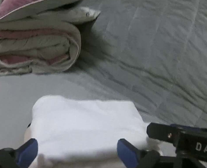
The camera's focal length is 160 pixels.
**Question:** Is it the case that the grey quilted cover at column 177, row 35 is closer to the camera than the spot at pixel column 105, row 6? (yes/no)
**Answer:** Yes

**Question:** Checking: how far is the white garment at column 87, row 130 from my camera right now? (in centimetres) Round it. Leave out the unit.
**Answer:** 20

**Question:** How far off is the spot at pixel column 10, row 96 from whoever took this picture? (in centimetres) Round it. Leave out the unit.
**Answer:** 45

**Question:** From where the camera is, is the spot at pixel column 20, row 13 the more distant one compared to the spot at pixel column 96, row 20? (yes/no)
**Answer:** No

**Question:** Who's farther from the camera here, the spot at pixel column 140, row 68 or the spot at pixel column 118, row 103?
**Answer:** spot at pixel column 140, row 68

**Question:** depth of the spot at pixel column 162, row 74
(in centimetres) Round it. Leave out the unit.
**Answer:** 56

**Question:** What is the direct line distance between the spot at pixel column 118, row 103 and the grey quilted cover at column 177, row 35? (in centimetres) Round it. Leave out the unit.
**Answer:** 41

